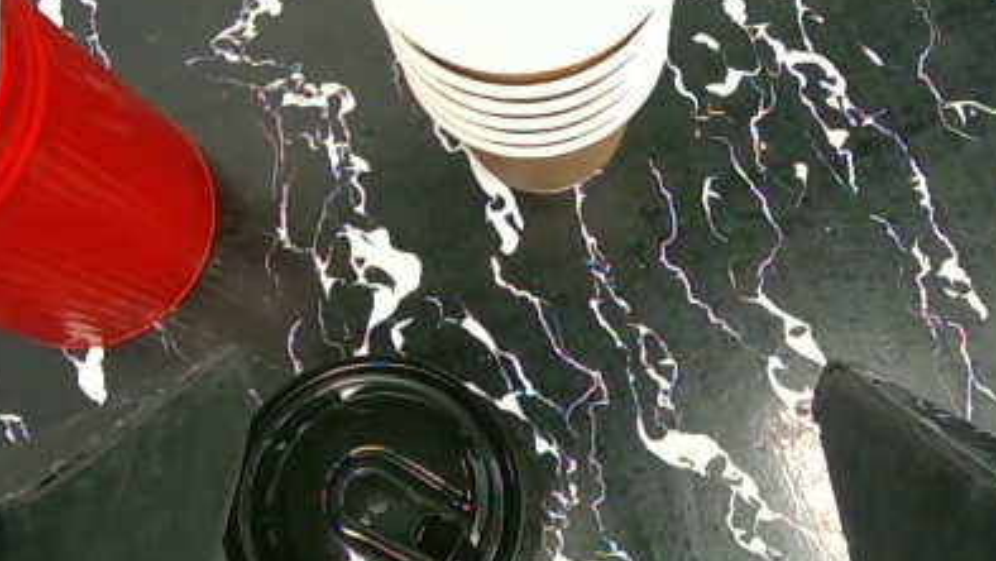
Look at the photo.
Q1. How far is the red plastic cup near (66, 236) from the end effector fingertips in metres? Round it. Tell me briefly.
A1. approx 0.22 m

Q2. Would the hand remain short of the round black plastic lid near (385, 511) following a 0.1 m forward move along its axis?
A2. No

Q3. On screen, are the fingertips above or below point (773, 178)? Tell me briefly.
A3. The fingertips appear below point (773, 178) in the shot.

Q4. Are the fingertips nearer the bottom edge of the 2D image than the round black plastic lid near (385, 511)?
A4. No.

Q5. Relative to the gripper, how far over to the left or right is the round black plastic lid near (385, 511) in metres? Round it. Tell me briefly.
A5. Roughly 0.05 m to the left.

